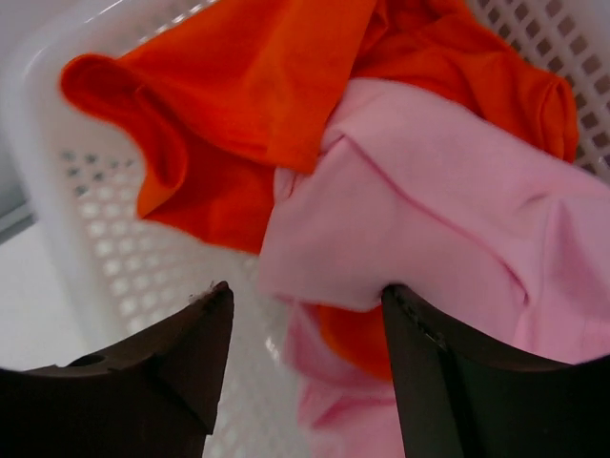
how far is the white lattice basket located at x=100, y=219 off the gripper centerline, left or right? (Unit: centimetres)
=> About 10.2 centimetres to the left.
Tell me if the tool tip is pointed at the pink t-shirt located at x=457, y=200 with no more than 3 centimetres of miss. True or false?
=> false
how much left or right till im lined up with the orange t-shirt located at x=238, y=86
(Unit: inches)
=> It comes to 1.3 inches to the left.
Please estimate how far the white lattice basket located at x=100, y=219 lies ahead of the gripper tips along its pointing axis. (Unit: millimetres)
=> Close to 48 millimetres.
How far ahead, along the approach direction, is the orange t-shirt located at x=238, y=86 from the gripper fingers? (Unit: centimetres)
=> Roughly 10.3 centimetres ahead of the tips.
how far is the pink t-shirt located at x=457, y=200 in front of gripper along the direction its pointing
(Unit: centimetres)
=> 3.9 centimetres forward.
